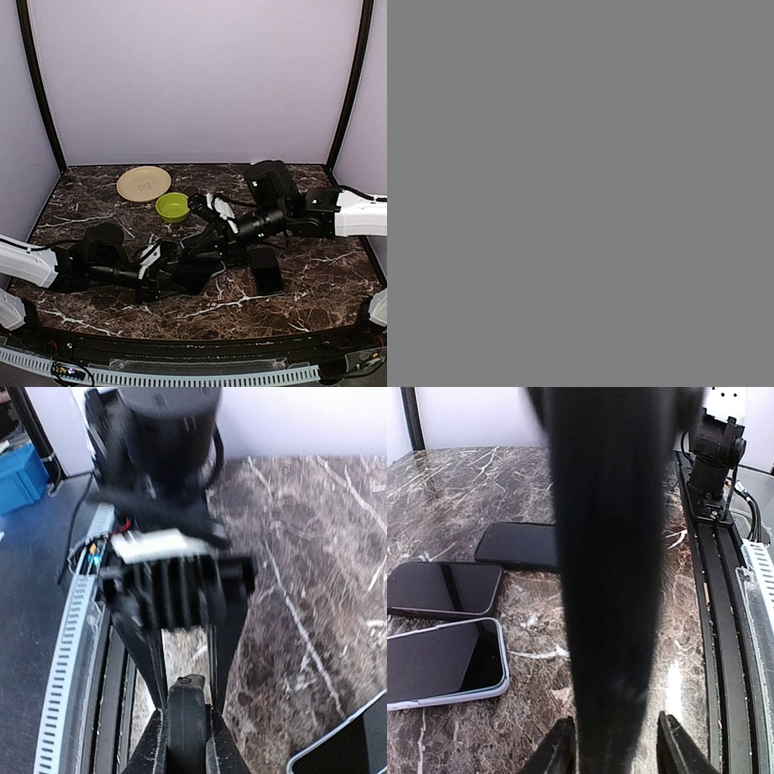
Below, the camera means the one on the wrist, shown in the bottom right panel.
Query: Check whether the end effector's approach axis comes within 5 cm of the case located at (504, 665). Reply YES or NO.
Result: NO
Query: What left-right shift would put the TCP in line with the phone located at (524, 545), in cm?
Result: Just about 10.5 cm left.
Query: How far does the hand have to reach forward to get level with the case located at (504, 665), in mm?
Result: Looks like 103 mm.
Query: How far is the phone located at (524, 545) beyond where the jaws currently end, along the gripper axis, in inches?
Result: 9.5 in ahead.
